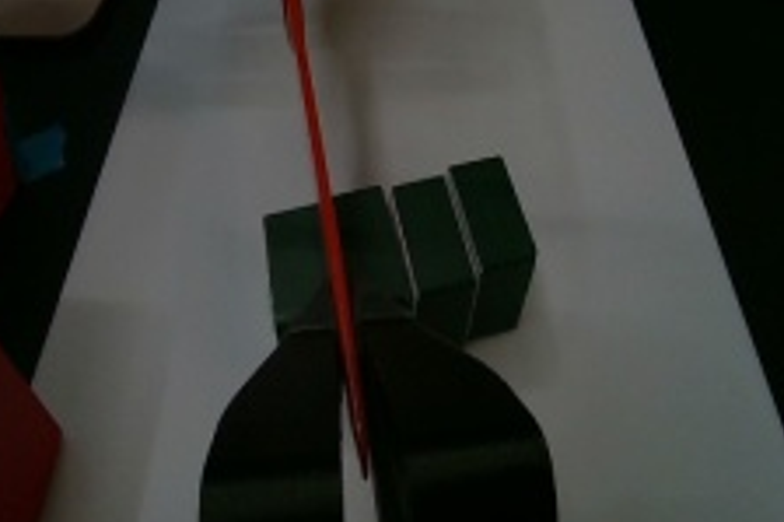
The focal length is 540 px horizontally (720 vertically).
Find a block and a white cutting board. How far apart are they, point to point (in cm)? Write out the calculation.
Block: at (439, 264), depth: about 16.5 cm
White cutting board: at (635, 362), depth: about 18.3 cm
Difference across the image: about 7.5 cm
Depth difference = 18.3 - 16.5 = 1.8 cm
Straight-line distance = sqrt(difference across the image^2 + depth difference^2) = sqrt(7.5^2 + 1.8^2) = 7.7 cm
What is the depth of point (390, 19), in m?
0.274
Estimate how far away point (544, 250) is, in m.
0.205
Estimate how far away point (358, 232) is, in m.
0.170
